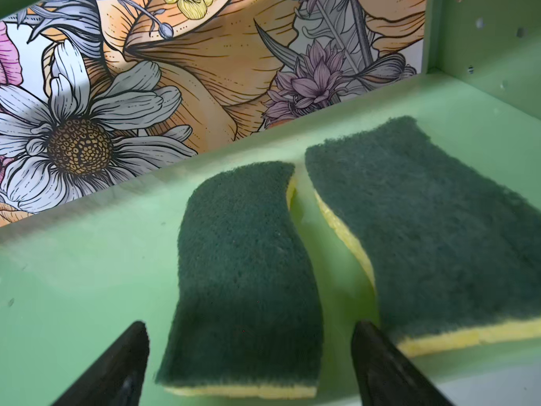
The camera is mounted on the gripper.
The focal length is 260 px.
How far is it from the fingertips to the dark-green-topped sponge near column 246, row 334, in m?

0.007 metres

